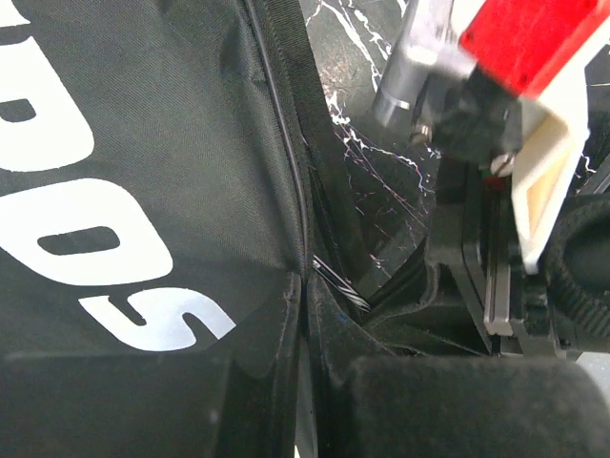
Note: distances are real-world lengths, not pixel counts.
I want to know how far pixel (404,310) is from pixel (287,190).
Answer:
around 8.3 centimetres
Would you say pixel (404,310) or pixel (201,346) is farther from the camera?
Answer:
pixel (201,346)
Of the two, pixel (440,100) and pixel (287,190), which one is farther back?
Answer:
pixel (287,190)
